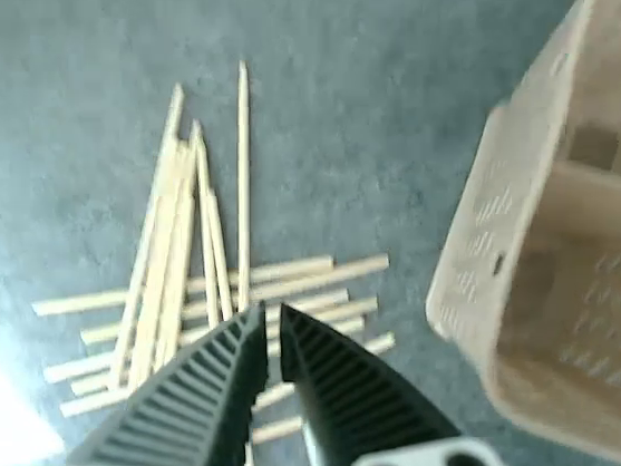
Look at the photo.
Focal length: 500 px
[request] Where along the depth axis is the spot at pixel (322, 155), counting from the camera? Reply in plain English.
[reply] In camera coordinates, the spot at pixel (322, 155) has a depth of 30.3 centimetres.
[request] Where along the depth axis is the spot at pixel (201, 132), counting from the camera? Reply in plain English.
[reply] In camera coordinates, the spot at pixel (201, 132) has a depth of 31.6 centimetres.
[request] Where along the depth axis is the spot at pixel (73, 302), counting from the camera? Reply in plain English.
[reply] In camera coordinates, the spot at pixel (73, 302) has a depth of 31.6 centimetres.
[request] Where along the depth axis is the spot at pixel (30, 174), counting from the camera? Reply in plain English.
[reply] In camera coordinates, the spot at pixel (30, 174) has a depth of 33.0 centimetres.
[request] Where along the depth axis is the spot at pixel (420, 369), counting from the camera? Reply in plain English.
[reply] In camera coordinates, the spot at pixel (420, 369) has a depth of 28.2 centimetres.
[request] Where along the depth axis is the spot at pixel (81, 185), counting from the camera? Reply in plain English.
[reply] In camera coordinates, the spot at pixel (81, 185) has a depth of 32.4 centimetres.
